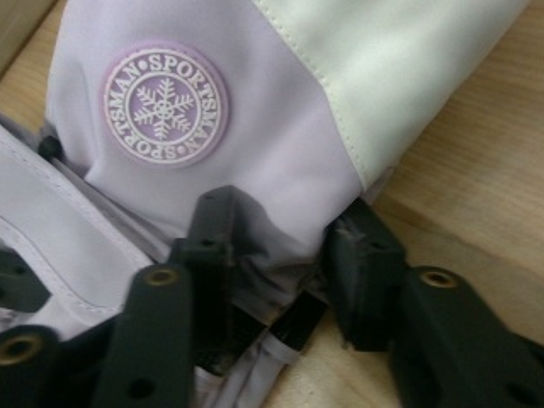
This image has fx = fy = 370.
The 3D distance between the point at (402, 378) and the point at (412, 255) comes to 2 in.
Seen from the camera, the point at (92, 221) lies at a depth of 5 in.
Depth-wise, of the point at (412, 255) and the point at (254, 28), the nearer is the point at (254, 28).
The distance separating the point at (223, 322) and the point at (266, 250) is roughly 1 in.
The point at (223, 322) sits 3 in from the camera.
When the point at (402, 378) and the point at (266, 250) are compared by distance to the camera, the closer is the point at (402, 378).
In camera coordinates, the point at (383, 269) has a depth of 3 in.
